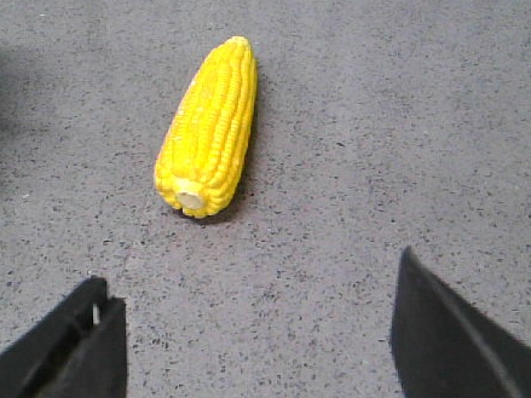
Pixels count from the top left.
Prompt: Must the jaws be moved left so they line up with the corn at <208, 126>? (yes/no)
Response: yes

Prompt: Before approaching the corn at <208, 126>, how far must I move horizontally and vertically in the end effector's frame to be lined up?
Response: left: 2.7 cm / down: 4.2 cm

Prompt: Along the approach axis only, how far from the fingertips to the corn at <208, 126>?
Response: approx. 25.1 cm

